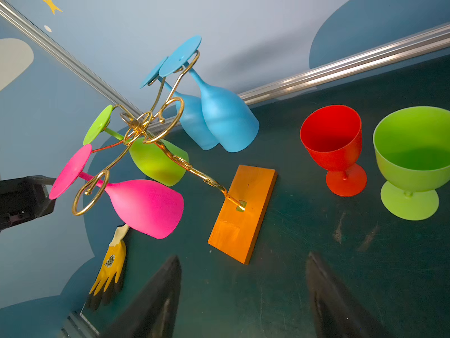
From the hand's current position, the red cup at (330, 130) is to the right.
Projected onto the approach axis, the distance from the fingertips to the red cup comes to 25.5 centimeters.
